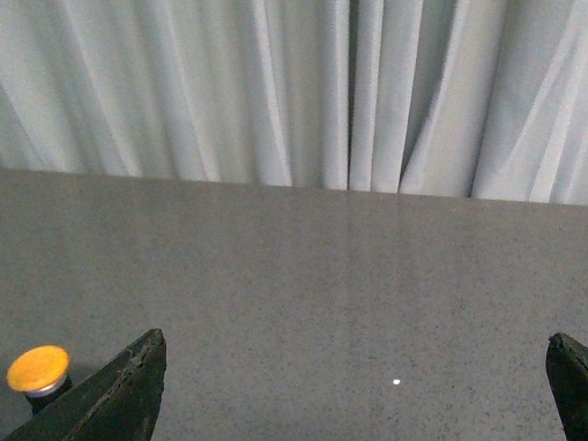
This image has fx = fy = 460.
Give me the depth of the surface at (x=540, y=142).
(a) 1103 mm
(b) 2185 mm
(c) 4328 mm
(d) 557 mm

d

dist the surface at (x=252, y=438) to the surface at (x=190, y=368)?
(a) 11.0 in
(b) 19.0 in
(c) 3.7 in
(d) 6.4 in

c

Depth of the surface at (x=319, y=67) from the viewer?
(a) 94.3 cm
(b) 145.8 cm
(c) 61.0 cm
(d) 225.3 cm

c

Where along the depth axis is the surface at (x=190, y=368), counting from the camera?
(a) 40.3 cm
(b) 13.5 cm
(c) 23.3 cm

a

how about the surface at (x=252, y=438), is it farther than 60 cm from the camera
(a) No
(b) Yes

a

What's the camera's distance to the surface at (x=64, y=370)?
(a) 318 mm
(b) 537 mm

a

